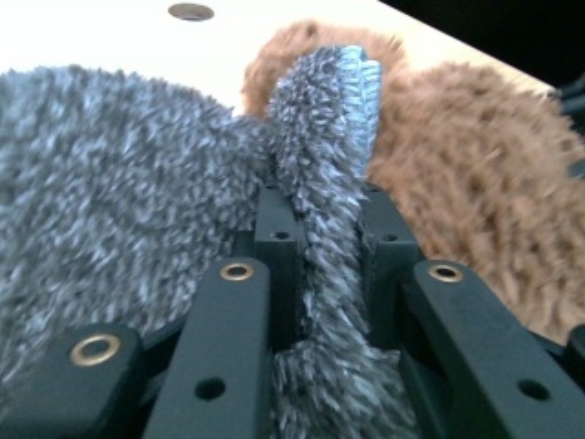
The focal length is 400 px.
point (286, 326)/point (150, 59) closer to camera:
point (286, 326)
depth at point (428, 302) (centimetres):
6.9
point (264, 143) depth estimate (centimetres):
13.5
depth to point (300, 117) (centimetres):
11.5
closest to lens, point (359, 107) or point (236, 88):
point (359, 107)
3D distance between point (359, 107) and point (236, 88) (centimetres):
24.6
